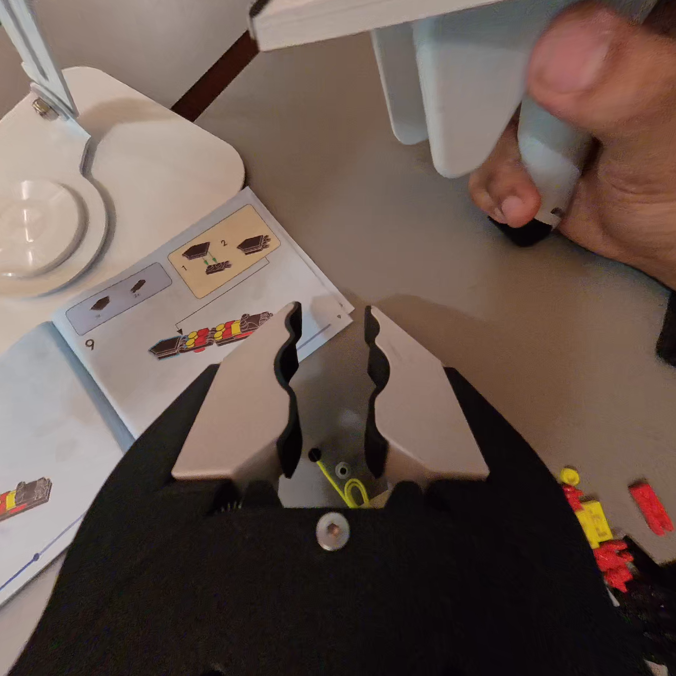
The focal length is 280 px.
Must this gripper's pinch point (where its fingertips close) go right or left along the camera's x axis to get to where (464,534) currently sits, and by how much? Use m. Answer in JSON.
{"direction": "right", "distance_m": 0.022}

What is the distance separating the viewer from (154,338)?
0.160 metres

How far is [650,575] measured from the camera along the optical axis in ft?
0.433

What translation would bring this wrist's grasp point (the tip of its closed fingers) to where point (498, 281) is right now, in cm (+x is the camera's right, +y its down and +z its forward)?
(9.4, -1.9, 1.4)

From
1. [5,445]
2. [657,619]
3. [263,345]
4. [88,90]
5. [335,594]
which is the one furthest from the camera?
[88,90]

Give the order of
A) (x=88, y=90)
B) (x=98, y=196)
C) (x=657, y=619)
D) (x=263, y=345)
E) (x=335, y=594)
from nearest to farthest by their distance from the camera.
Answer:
(x=335, y=594)
(x=263, y=345)
(x=657, y=619)
(x=98, y=196)
(x=88, y=90)

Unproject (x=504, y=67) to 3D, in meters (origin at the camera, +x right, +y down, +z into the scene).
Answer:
(0.047, -0.077, 0.080)

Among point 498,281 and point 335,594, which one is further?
point 498,281

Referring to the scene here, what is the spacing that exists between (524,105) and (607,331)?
0.126 m

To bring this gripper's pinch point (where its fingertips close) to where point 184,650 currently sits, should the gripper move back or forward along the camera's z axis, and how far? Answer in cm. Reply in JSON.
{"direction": "back", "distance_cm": 11.5}

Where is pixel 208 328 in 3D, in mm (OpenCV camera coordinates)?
(-73, -5, 161)

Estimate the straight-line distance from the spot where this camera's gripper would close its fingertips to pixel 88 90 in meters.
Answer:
0.235

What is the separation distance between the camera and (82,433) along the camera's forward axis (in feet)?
0.490

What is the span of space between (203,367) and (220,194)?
0.108 metres

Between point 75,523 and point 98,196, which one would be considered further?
point 98,196

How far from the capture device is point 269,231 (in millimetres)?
175

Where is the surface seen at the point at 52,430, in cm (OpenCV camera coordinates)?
(-15.0, 4.9, 14.9)

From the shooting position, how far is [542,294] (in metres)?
0.165

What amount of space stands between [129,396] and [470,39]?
20.0 centimetres

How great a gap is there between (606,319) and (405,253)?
0.119 m

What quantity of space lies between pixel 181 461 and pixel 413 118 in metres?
0.145

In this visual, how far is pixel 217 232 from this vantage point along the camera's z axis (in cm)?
17.3

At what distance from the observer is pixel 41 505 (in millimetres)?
143

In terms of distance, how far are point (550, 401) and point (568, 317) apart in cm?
5.0

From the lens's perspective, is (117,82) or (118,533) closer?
(118,533)

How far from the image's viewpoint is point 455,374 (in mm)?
92

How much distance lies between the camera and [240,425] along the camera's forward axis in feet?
0.243
